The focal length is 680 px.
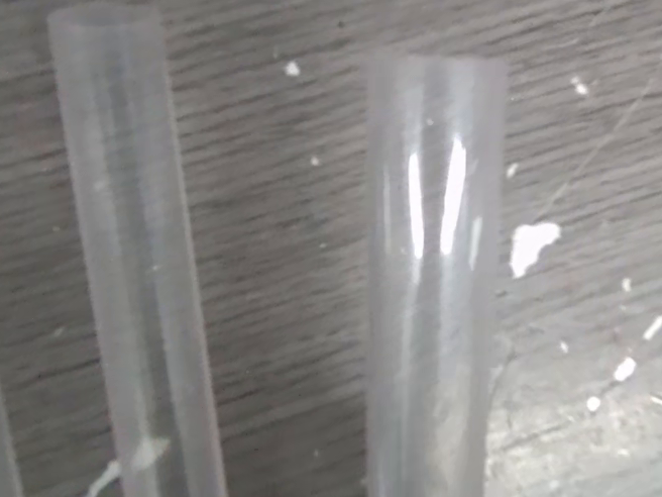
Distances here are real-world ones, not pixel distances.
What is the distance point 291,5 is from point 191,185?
3.2cm

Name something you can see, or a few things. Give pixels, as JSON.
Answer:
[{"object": "clear test tube", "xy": [434, 289]}]

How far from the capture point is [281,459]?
0.117 m

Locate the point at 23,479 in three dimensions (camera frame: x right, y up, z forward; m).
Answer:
(-0.048, -0.034, 0.114)

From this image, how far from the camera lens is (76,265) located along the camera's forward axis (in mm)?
112

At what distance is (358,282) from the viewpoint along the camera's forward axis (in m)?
0.116

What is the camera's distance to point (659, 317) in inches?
4.77

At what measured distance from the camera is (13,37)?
0.109 meters

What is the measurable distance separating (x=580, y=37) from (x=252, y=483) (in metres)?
0.092

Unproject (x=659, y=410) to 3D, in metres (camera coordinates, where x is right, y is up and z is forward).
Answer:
(0.062, -0.029, 0.123)

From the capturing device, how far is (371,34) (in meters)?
0.113

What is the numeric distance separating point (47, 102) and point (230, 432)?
2.26 inches

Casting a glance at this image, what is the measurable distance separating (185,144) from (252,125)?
1.1cm

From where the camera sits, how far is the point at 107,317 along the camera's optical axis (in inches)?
4.45

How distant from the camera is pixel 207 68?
0.111 m
